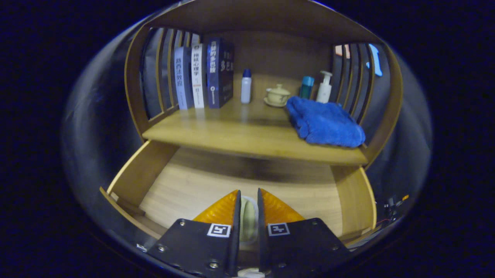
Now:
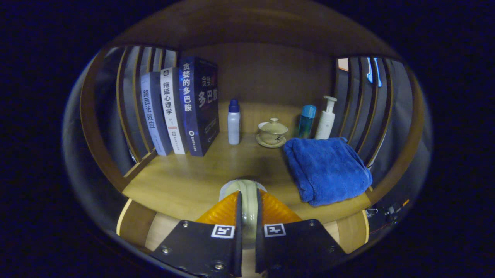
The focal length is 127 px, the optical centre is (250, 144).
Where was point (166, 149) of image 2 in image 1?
[188, 103]
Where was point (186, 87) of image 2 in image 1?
[212, 56]
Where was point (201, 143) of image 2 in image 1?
[219, 97]
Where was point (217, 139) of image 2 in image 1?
[230, 100]
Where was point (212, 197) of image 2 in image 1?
[226, 133]
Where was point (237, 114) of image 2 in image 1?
[249, 79]
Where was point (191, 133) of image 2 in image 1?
[212, 88]
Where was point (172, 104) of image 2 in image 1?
[199, 68]
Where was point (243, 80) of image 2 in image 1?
[255, 57]
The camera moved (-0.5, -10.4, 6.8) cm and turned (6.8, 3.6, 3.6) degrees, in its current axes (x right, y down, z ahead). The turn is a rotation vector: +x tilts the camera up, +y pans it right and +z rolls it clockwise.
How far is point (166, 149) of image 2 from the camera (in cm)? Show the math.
Match in image 1: (188, 103)
Lens distortion: too large to triangulate
Depth ≈ 28.3 cm
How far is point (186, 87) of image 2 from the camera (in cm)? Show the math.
Match in image 1: (212, 56)
Lens distortion: too large to triangulate
Depth ≈ 20.6 cm
